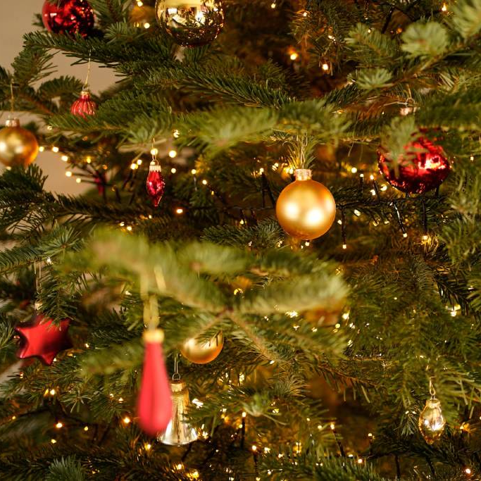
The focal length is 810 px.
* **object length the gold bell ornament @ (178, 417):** 9.5 cm
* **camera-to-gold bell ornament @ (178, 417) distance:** 85.1 cm
